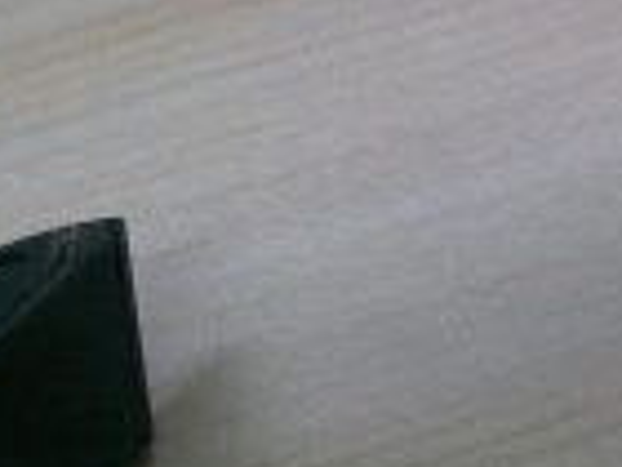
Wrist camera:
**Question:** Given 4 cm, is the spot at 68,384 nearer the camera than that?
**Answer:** no

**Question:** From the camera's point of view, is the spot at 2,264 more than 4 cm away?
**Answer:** yes

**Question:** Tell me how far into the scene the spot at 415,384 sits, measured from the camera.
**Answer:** 10.1 cm

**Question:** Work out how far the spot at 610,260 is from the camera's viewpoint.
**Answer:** 10.2 cm

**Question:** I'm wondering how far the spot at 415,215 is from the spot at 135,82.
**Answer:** 4.0 cm

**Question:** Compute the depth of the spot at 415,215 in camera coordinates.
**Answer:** 11.0 cm

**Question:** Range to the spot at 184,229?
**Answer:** 11.5 cm

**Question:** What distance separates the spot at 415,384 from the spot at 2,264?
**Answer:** 4.1 cm

